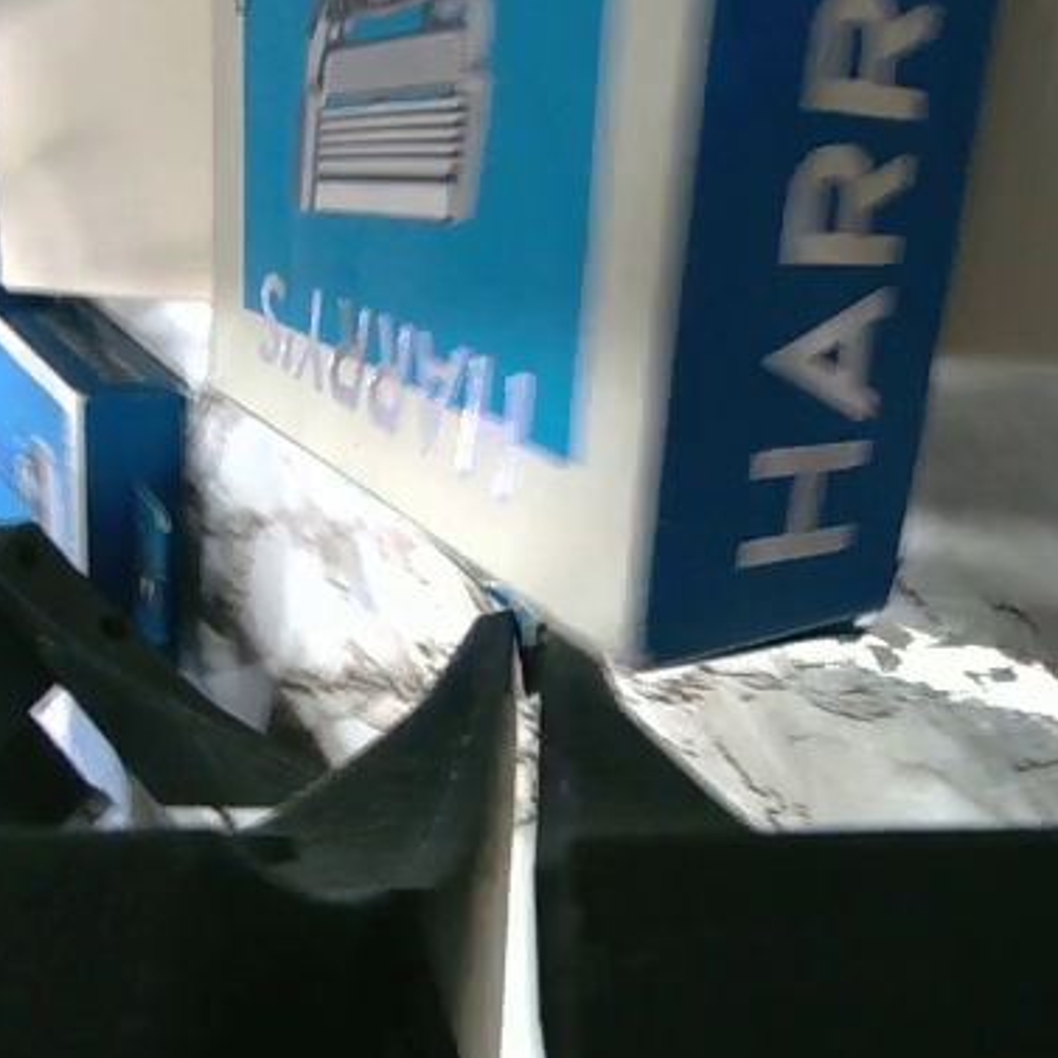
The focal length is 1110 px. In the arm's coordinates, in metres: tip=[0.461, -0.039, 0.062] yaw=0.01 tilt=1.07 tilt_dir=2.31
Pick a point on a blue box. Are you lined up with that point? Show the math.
Blue box: pixel (599, 116)
Spot straight below the gripper: (620, 618)
Offset right in the picture ≈ 0.047 m
Offset up in the picture ≈ 0.059 m
Picture right, in the arm's axes = (cos(yaw), sin(yaw)) = (cos(0.01), sin(0.01)) = (1.000, 0.010)
Picture up, in the arm's axes = (-sin(yaw), cos(yaw)) = (-0.010, 1.000)
Move = offset right × picture right + offset up × picture up = 0.047 × (1.000, 0.010) + 0.059 × (-0.010, 1.000) = (0.046, 0.059) m
New position = tip + move = (0.461, -0.039) + (0.046, 0.059) = (0.507, 0.020) m
Distance to move = √(0.046² + 0.059²) = 0.075 m
Lined up (within 0.02 m)? 0.075 ≥ 0.02, so no
